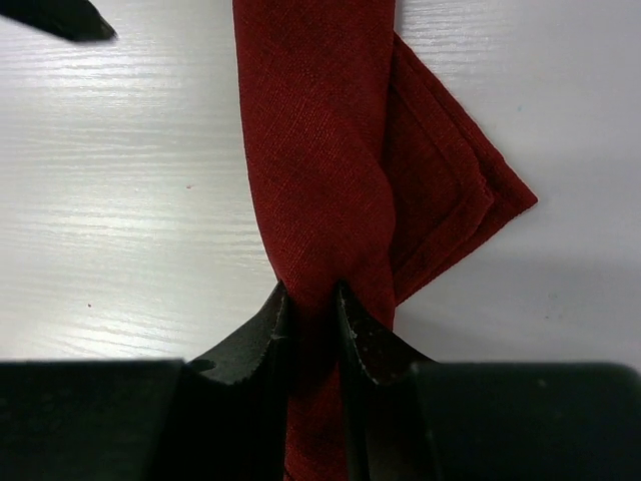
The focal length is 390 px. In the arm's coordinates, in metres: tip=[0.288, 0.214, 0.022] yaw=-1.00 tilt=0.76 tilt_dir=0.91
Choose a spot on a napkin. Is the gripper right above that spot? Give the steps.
Napkin: at (379, 184)
Spot straight below the gripper: (313, 296)
Offset right in the image ~ 0.024 m
Offset up in the image ~ 0.041 m
Image right, in the arm's axes = (cos(yaw), sin(yaw)) = (cos(-1.00), sin(-1.00)) = (0.540, -0.841)
Image up, in the arm's axes = (-sin(yaw), cos(yaw)) = (0.841, 0.540)
Move = offset right * image right + offset up * image up = 0.024 * (0.540, -0.841) + 0.041 * (0.841, 0.540) = (0.047, 0.002) m
New position = tip + move = (0.288, 0.214) + (0.047, 0.002) = (0.335, 0.216) m
Distance to move = sqrt(0.047**2 + 0.002**2) = 0.047 m
Lined up (within 0.02 m)? 0.047 >= 0.02, so no
